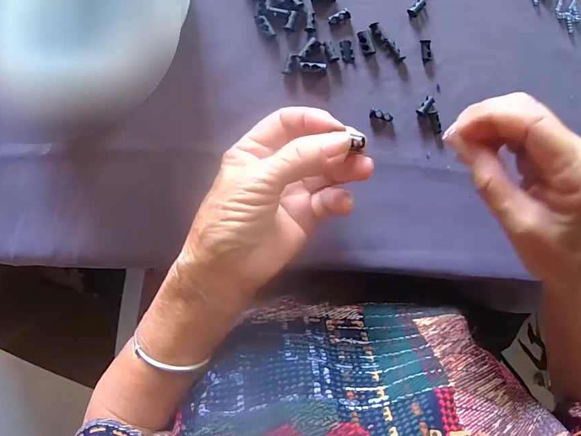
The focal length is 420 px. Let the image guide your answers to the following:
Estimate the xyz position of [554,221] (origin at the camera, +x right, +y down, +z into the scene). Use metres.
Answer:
(0.130, -0.004, 0.178)

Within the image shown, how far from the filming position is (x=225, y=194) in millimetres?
223

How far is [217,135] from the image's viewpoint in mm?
297

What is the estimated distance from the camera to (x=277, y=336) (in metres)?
0.266

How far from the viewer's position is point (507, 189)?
189 millimetres

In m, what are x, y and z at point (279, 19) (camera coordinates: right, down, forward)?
(-0.007, -0.148, 0.283)

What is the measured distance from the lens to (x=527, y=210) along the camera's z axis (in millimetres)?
184

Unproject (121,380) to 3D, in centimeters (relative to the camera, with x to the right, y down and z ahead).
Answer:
(-12.0, 11.0, 26.0)

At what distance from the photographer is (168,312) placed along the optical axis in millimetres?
246

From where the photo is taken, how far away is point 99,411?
26.4 cm

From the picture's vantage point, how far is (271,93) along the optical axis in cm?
29.2

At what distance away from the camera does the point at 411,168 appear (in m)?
0.293
